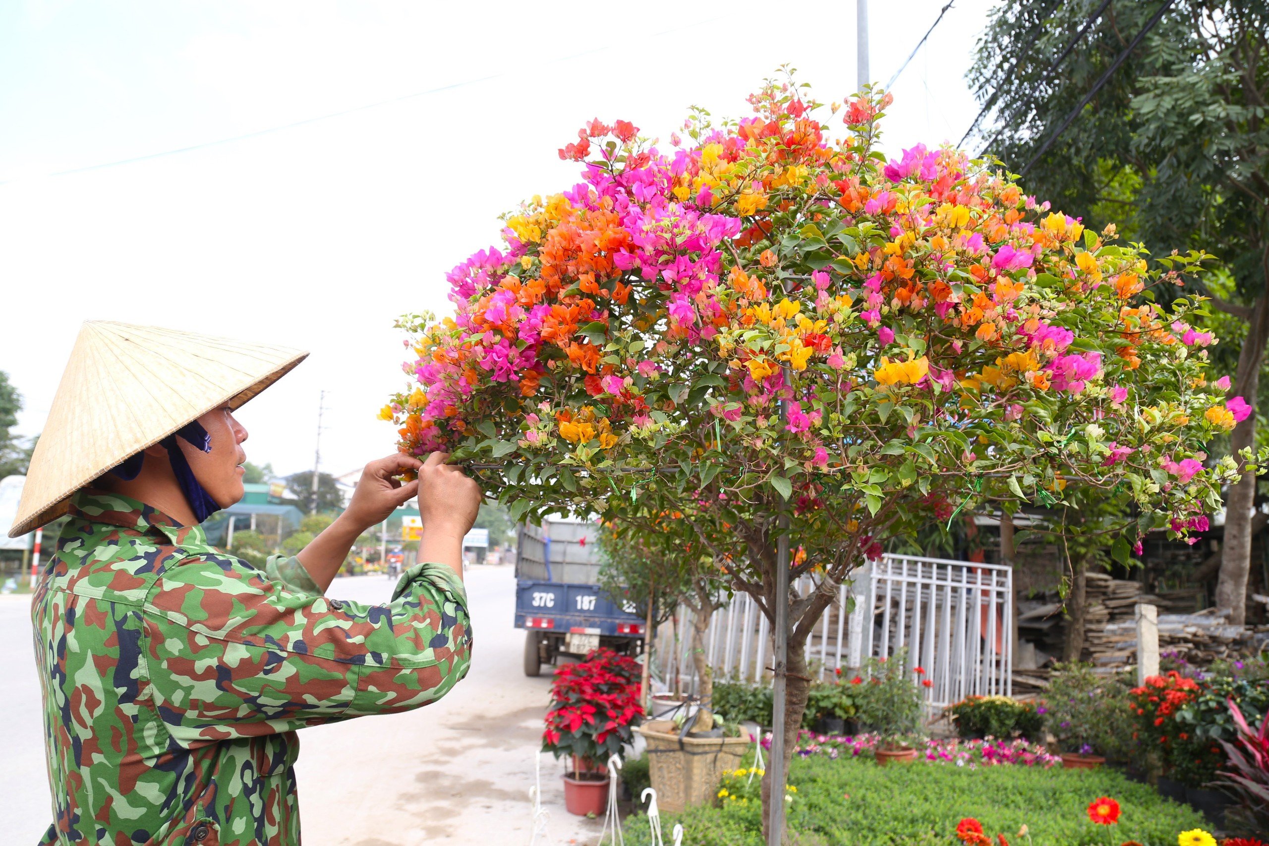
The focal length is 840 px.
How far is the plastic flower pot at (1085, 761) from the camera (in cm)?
630.5
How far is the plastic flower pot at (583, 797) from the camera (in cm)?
557.8
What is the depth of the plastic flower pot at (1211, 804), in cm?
480.5
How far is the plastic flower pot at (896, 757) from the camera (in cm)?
613.3
